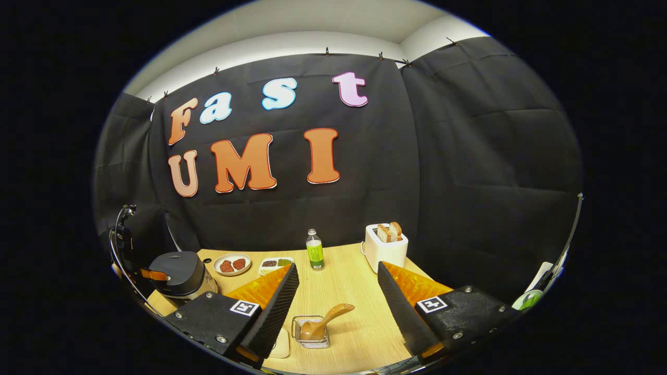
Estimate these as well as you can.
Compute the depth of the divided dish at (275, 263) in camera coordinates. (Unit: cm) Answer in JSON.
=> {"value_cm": 66.9}
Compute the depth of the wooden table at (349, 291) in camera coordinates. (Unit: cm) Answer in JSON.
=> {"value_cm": 46.7}
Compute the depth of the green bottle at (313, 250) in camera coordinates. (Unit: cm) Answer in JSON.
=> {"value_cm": 60.8}
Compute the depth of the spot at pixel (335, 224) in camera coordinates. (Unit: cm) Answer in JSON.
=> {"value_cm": 88.7}
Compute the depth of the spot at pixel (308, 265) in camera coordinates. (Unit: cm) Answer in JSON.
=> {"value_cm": 66.0}
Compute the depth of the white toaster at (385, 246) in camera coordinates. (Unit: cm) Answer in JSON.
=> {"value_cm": 50.0}
